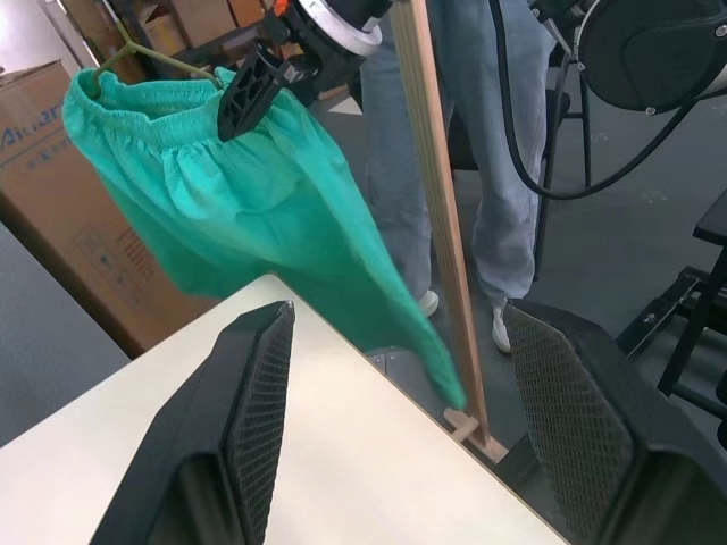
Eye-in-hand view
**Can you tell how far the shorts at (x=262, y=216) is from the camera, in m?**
0.398 meters

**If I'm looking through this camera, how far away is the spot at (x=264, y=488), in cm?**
7.6 centimeters

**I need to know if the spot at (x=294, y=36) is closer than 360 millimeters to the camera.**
Yes

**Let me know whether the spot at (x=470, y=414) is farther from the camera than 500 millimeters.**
Yes

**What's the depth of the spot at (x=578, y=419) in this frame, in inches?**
2.8 inches

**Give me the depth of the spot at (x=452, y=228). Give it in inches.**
27.6 inches

